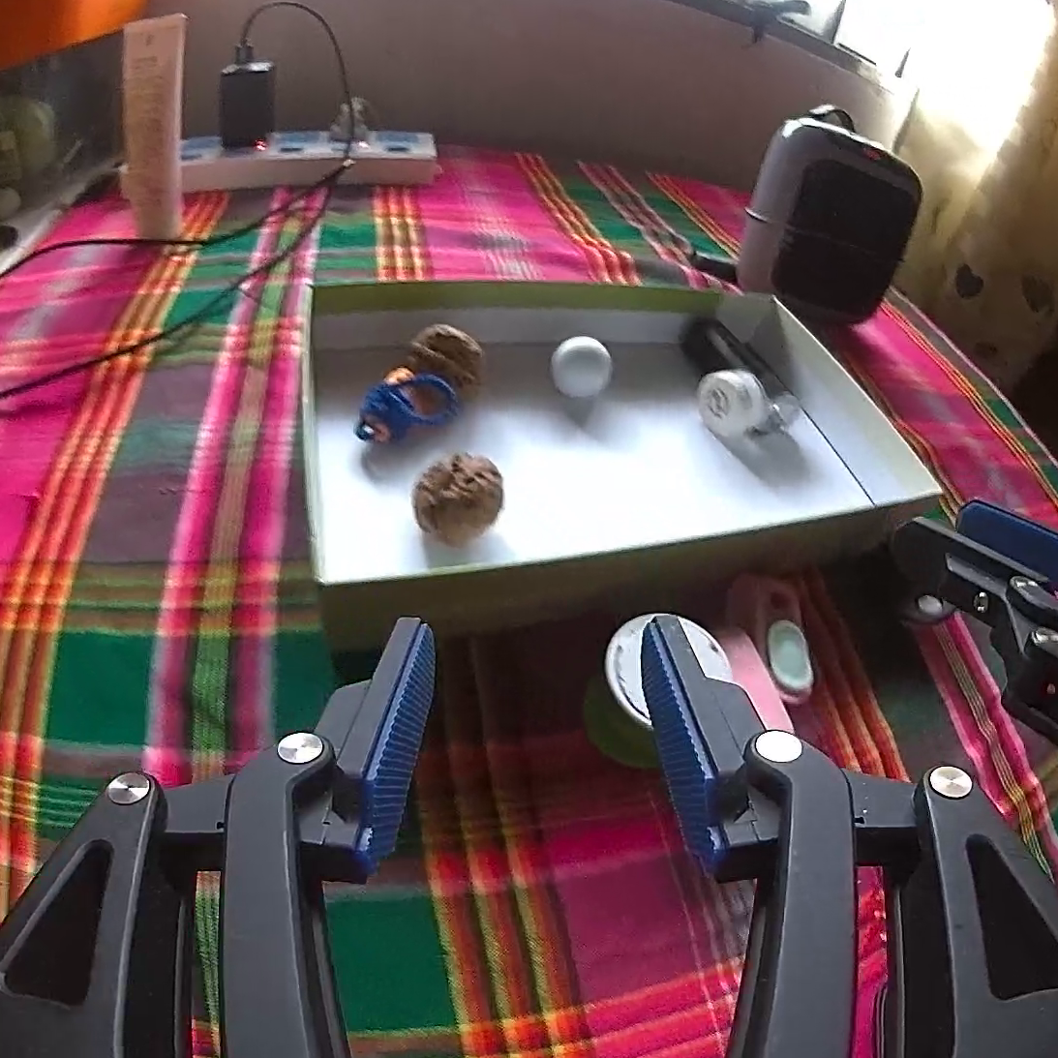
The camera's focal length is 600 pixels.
closest to lens, the cream tube seen at (151, 43) or the walnut seen at (458, 498): The walnut
the power strip seen at (296, 157) distance to camera: 14.5 inches
the walnut seen at (458, 498) breadth: 1.2 inches
